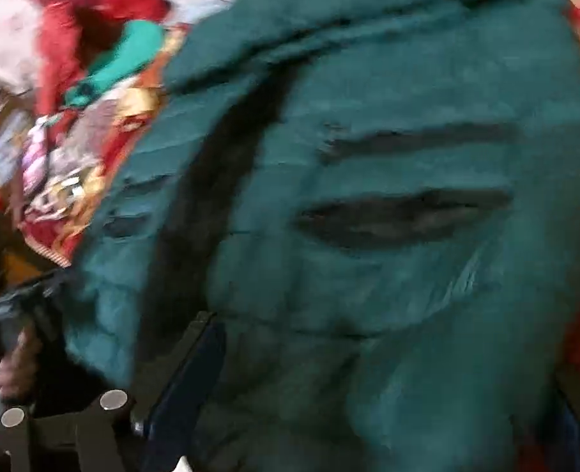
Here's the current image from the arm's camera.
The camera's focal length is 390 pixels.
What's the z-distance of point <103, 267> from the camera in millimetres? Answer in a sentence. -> The z-distance from the camera to point <103, 267> is 337 mm.
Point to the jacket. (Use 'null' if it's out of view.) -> <381, 207>
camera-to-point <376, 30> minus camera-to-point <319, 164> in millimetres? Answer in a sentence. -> The depth gap between point <319, 164> and the farther point <376, 30> is 49 mm.
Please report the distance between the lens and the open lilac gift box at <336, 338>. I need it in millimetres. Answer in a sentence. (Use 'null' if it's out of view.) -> null
